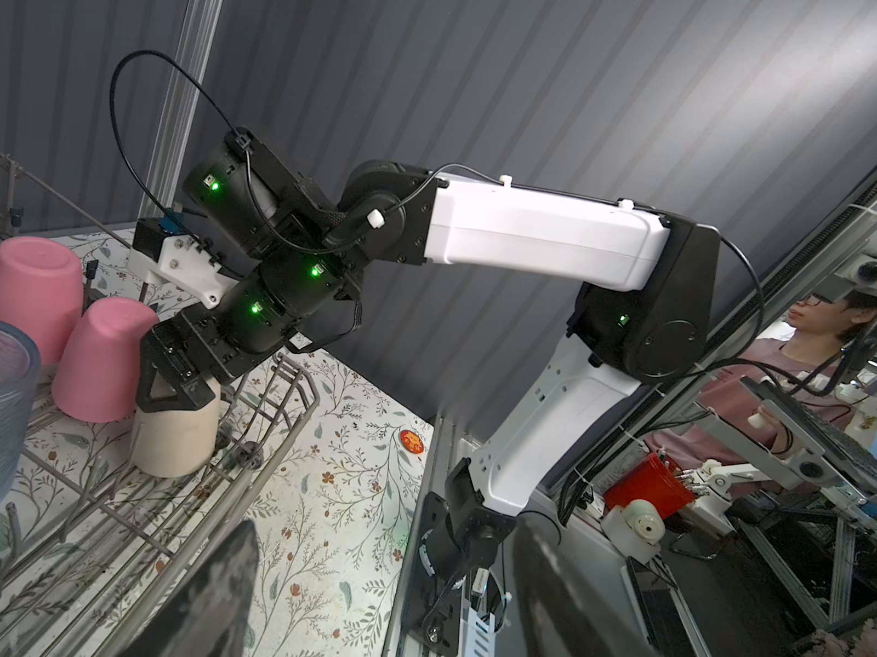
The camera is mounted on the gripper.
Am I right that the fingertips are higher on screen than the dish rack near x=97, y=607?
Yes.
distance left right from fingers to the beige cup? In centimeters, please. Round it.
Left by 19 cm.
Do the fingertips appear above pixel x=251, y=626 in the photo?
Yes.
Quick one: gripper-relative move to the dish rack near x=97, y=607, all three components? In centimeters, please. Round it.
Left by 23 cm, down by 24 cm, forward by 11 cm.
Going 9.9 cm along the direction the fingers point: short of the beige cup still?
Yes.
